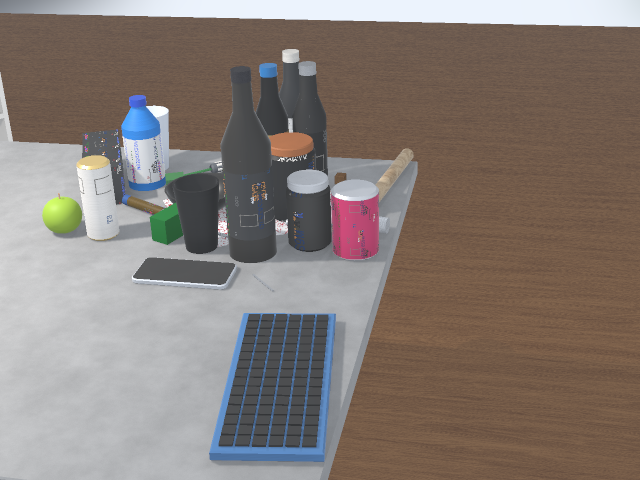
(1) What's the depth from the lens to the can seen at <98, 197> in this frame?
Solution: The depth is 1.57 meters.
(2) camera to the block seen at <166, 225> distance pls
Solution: Close to 1.57 meters.
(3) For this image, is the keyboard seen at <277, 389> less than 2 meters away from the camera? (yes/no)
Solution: Yes.
